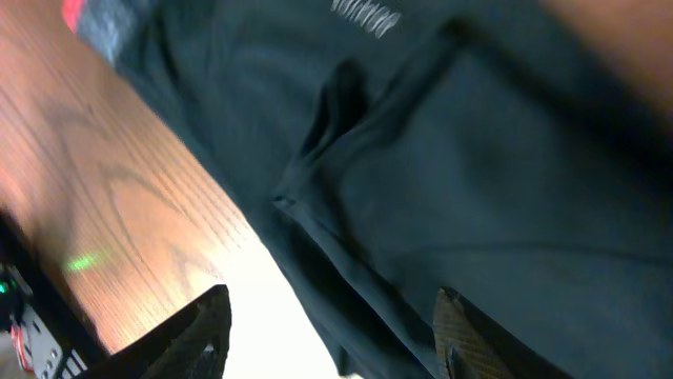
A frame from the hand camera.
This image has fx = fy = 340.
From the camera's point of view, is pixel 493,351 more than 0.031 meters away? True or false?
true
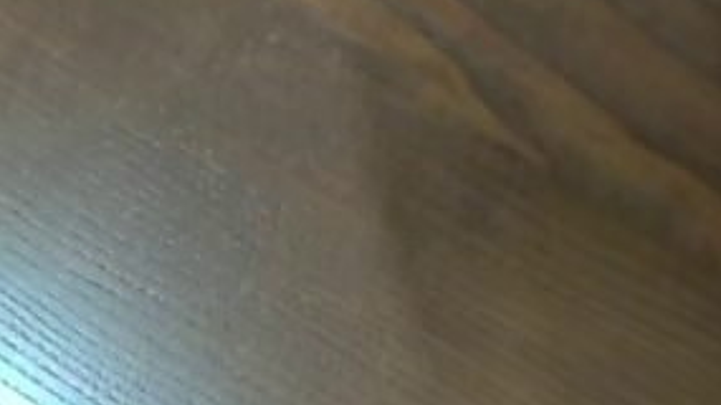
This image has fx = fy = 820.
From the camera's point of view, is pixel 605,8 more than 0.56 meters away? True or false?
false
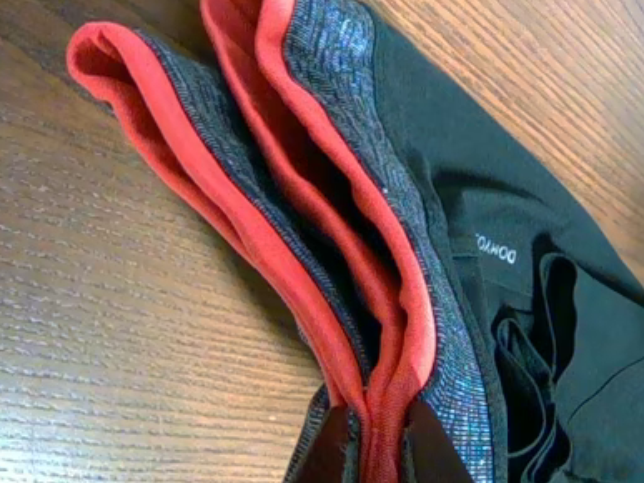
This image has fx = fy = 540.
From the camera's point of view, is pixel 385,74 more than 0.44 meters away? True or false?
false
